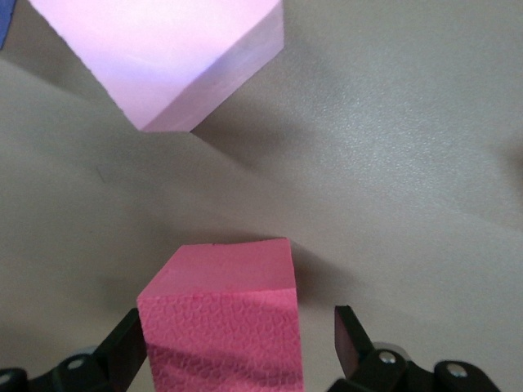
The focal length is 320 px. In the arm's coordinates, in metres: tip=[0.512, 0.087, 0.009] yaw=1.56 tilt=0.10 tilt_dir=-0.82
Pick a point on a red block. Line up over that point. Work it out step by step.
Red block: pixel (221, 318)
Where the gripper would land: (242, 312)
Gap right in the image ≈ -0.002 m
Gap up in the image ≈ 0.024 m
Image right, in the arm's axes = (cos(yaw), sin(yaw)) = (cos(1.56), sin(1.56)) = (0.011, 1.000)
Image up, in the arm's axes = (-sin(yaw), cos(yaw)) = (-1.000, 0.011)
Move = gap right * image right + gap up * image up = -0.002 * (0.011, 1.000) + 0.024 * (-1.000, 0.011) = (-0.024, -0.002) m
Goal = tip + move = (0.512, 0.087) + (-0.024, -0.002) = (0.488, 0.085) m
Length of the move = sqrt((-0.024)^2 + (-0.002)^2) = 0.024 m
Lined up already (within 0.02 m)? 0.024 >= 0.02, so no
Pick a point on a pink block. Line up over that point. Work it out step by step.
Pink block: pixel (163, 57)
Where the gripper would land: (242, 312)
Gap right in the image ≈ -0.017 m
Gap up in the image ≈ 0.114 m
Image right, in the arm's axes = (cos(yaw), sin(yaw)) = (cos(1.56), sin(1.56)) = (0.011, 1.000)
Image up, in the arm's axes = (-sin(yaw), cos(yaw)) = (-1.000, 0.011)
Move = gap right * image right + gap up * image up = -0.017 * (0.011, 1.000) + 0.114 * (-1.000, 0.011) = (-0.114, -0.016) m
Goal = tip + move = (0.512, 0.087) + (-0.114, -0.016) = (0.398, 0.071) m
Length of the move = sqrt((-0.114)^2 + (-0.016)^2) = 0.115 m
Lined up already (within 0.02 m)? 0.115 >= 0.02, so no
